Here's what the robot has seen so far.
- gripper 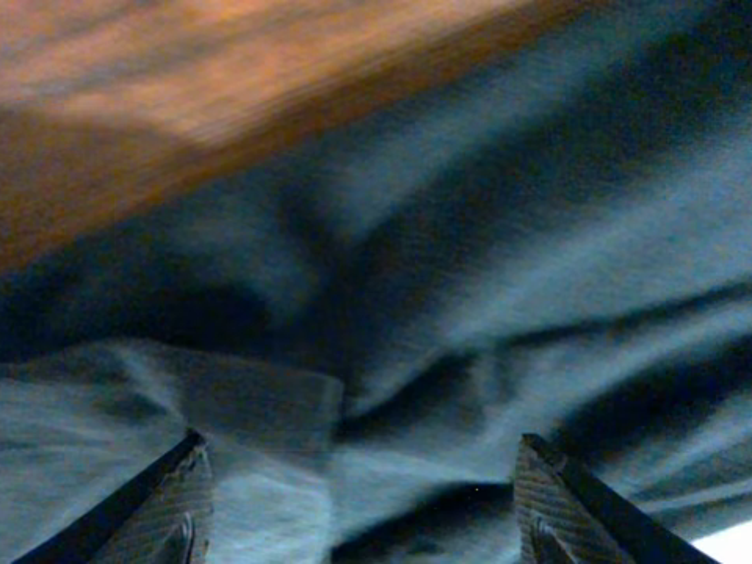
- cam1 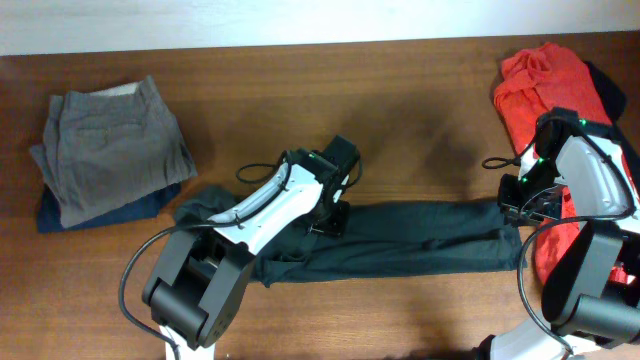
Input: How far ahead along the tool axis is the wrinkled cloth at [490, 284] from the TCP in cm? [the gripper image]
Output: Approx. 1.8 centimetres.
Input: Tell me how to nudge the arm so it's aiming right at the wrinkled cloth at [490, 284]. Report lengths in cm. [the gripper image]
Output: 2.5 centimetres to the right / 2.8 centimetres up.
